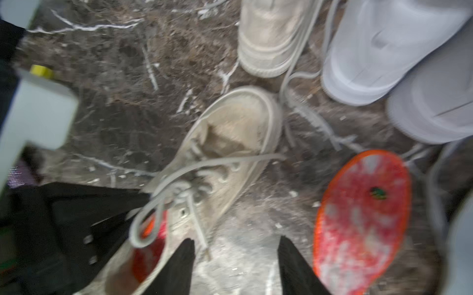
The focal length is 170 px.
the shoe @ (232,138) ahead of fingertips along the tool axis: 106mm
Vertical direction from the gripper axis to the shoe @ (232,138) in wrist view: Up
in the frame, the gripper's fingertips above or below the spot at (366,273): Above
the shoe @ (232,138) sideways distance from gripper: 3mm left
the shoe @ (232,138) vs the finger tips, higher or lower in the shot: Higher
